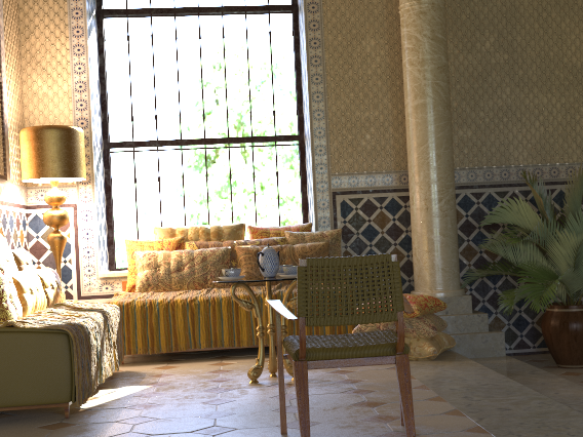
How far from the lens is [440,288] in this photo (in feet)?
36.4

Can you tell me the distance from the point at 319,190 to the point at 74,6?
3942 mm

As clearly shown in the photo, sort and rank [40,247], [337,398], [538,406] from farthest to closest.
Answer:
[40,247] > [337,398] > [538,406]

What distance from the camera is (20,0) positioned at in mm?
11791

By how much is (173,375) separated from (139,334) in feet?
4.25

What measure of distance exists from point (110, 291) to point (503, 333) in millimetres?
4974

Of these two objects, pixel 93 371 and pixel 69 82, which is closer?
pixel 93 371

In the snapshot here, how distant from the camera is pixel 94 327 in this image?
8.06 meters

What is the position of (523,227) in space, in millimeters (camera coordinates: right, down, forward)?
(2850, 107, 11035)

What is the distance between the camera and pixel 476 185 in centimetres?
1209

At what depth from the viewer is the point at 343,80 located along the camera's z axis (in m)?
12.0

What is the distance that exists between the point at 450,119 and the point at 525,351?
3325 millimetres

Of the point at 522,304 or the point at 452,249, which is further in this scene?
the point at 522,304

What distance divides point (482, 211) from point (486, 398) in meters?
5.33

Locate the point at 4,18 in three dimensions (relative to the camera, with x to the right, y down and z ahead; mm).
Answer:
(-3418, -2382, 11011)

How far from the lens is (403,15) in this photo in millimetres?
11339

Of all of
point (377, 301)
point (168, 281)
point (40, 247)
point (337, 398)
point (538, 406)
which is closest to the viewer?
point (377, 301)

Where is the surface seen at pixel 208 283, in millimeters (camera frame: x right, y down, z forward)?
(-998, 791, 11060)

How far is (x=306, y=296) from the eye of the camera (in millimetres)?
5487

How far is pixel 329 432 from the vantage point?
6.15 meters

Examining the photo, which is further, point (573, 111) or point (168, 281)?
point (573, 111)

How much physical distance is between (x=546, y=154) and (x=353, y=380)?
5.30m

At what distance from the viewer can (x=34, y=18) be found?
464 inches
